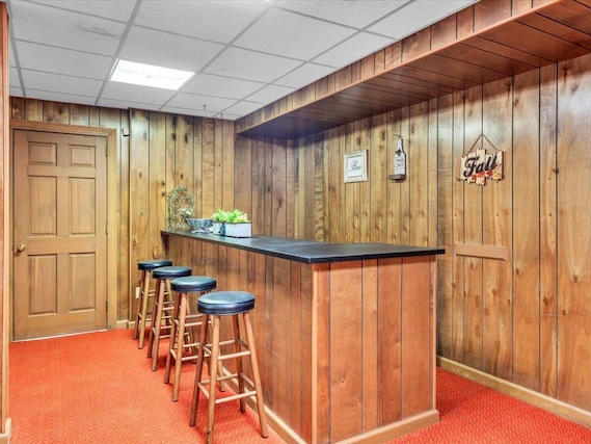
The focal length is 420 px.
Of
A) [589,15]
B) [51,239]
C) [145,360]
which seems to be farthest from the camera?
[51,239]

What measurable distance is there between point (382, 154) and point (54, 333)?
153 inches

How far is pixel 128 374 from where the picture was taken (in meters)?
3.32

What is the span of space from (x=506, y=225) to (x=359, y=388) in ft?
5.33

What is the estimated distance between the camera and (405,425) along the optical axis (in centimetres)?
242

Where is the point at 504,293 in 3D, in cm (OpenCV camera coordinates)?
(151, 52, 304)

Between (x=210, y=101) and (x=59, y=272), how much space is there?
243 centimetres

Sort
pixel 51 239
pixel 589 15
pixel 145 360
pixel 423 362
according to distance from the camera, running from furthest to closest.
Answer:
pixel 51 239 → pixel 145 360 → pixel 423 362 → pixel 589 15

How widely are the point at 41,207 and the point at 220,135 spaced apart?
2.14 meters

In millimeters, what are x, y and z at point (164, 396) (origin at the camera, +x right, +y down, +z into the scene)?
(-913, 1216, 2909)

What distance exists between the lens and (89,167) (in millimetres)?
4558

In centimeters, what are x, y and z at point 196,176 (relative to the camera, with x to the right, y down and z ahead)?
(-120, -56, 509)

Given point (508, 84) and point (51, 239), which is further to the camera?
point (51, 239)

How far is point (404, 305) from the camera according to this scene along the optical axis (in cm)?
246

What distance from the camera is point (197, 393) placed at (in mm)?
2490

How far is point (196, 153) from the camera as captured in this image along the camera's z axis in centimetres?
509

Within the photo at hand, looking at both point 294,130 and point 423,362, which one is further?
point 294,130

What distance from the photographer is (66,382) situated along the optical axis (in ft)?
10.4

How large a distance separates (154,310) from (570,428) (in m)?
3.18

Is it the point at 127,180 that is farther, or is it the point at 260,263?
the point at 127,180

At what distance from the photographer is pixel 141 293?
13.8ft

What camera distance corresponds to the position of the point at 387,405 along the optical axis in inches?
94.2

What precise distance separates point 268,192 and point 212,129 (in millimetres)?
1080
